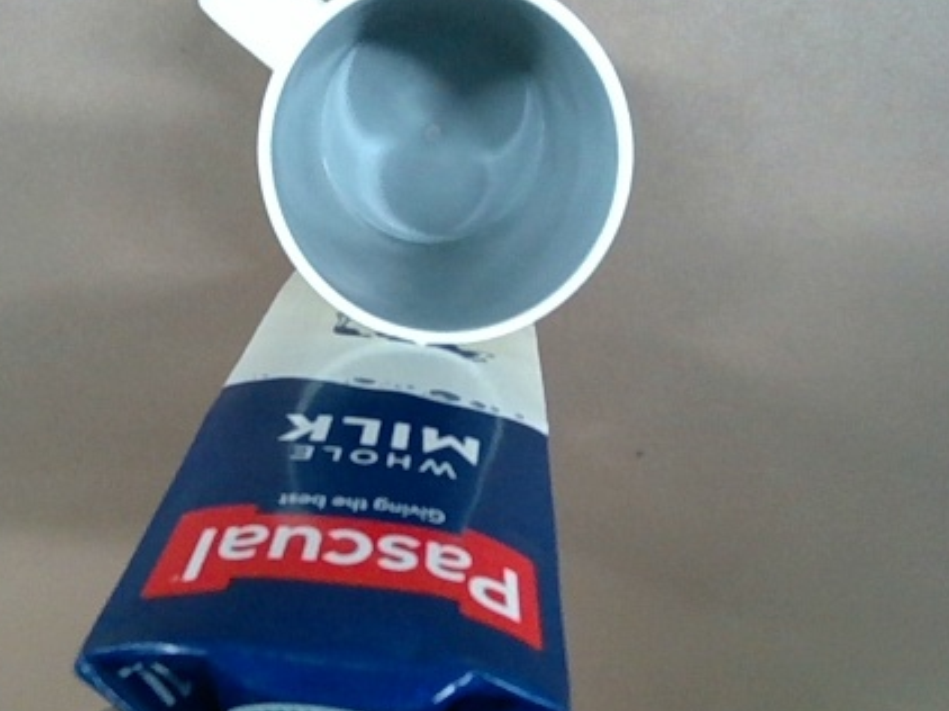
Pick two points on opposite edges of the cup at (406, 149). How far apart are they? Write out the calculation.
True size ~ 7.6 cm
Edge pixels: (260, 133), (631, 174)
Size in the image = sqrt((631 - 260)**2 + (174 - 133)**2) = 373 px
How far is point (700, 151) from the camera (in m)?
0.28
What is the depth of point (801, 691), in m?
0.36
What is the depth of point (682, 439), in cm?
31.9
